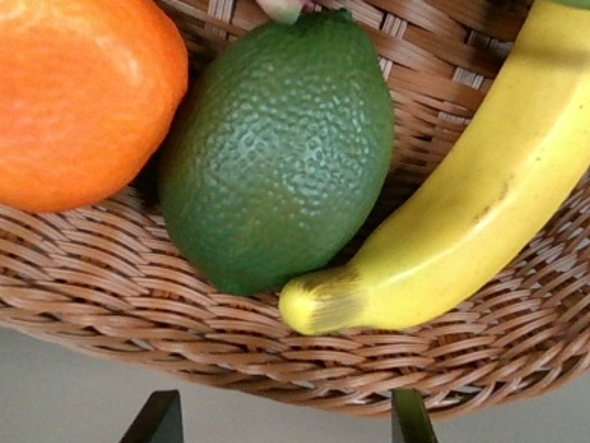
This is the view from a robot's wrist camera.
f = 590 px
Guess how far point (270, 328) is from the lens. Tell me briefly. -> Measured from the camera, point (270, 328) is 19.4cm away.
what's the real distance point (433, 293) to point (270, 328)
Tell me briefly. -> The real-world distance between point (433, 293) and point (270, 328) is approximately 5.4cm.
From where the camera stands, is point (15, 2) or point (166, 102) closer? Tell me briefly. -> Of the two, point (15, 2) and point (166, 102), the one nearest the camera is point (15, 2).
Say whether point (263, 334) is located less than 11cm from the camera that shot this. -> No.
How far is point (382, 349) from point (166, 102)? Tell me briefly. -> As the crow flies, point (382, 349) to point (166, 102) is 10.7cm.
